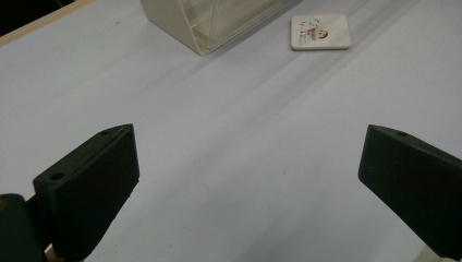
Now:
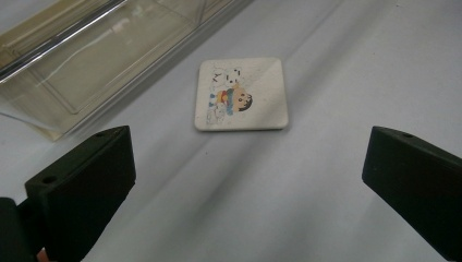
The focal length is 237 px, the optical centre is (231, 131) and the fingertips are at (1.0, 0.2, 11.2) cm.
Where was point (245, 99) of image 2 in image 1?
[323, 33]
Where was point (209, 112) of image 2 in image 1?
[300, 39]
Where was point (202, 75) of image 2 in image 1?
[293, 23]
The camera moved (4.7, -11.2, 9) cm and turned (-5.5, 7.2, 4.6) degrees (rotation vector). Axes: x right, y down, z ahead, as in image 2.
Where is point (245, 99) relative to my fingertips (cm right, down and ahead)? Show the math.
In image 1: (323, 33)
Lens distortion: small
With the camera's turn undone = (323, 33) rotated by (5.5, -7.2, -4.6) degrees = (285, 4)
Parallax in y = 4 − 99 = -95 px
Pixels from centre = 4 − 131 = -127 px
Depth = (focal length × move down − pixels from centre × move ahead) / parallax = (237 × (-11.2) − (-127) × 9) / (-95) = (-2654.4 − (-1143)) / (-95) = -1511.4 / (-95) = 15.9 cm
Right of the camera = (x − centre x) × depth / focal length = (245 − 231) × 15.9 / 237 = 0.9 cm
Down from the camera = (y − centre y) × depth / focal length = (99 − 131) × 15.9 / 237 = -2.1 cm
From the fingertips = (right, down, depth) − fingertips = (0.9, -2.1, 15.9) − (1.0, 0.2, 11.2) = (-0.1, -2.3, 4.7) cm
Between the fingers? no
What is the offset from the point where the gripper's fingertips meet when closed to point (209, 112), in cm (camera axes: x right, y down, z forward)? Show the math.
In image 1: (300, 39)
Lens distortion: small
With the camera's turn undone = (300, 39) rotated by (5.5, -7.2, -4.6) degrees = (262, 10)
Parallax in y = 10 − 112 = -102 px
Pixels from centre = 10 − 131 = -121 px
Depth = (focal length × move down − pixels from centre × move ahead) / parallax = (237 × (-11.2) − (-121) × 9) / (-102) = (-2654.4 − (-1089)) / (-102) = -1565.4 / (-102) = 15.3 cm
Right of the camera = (x − centre x) × depth / focal length = (209 − 231) × 15.3 / 237 = -1.4 cm
Down from the camera = (y − centre y) × depth / focal length = (112 − 131) × 15.3 / 237 = -1.2 cm
From the fingertips = (right, down, depth) − fingertips = (-1.4, -1.2, 15.3) − (1.0, 0.2, 11.2) = (-2.4, -1.4, 4.1) cm
Between the fingers? no
